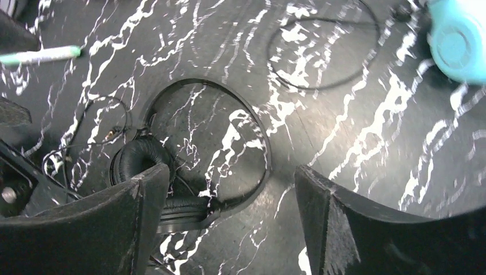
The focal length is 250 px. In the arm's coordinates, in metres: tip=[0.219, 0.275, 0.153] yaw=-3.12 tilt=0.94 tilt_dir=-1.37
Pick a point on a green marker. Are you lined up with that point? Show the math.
Green marker: at (68, 51)
Spot straight below the gripper: (263, 160)
Offset right in the image ≈ -0.258 m
Offset up in the image ≈ 0.145 m
Image right, in the arm's axes = (cos(yaw), sin(yaw)) = (cos(-3.12), sin(-3.12)) = (-1.000, -0.022)
Image up, in the arm's axes = (-sin(yaw), cos(yaw)) = (0.022, -1.000)
Move = offset right × image right + offset up × image up = -0.258 × (-1.000, -0.022) + 0.145 × (0.022, -1.000) = (0.261, -0.139) m
Target = tip + move = (0.219, 0.275) + (0.261, -0.139) = (0.480, 0.136) m
Length of the move = √(0.261² + (-0.139)²) = 0.296 m
Lined up (within 0.02 m)? 0.296 ≥ 0.02, so no
